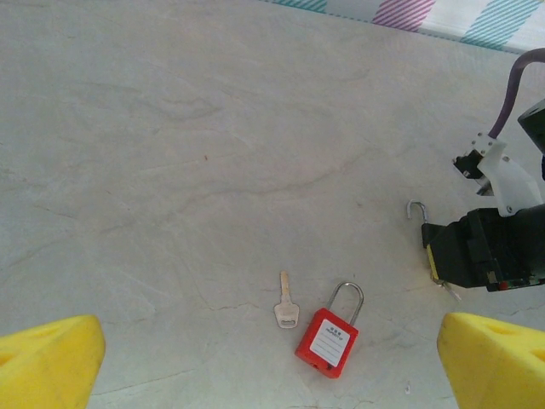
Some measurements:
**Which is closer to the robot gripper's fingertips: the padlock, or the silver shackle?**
The padlock.

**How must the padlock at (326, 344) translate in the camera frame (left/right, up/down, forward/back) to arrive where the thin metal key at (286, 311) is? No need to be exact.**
3cm to the left, then 2cm up, then 3cm forward.

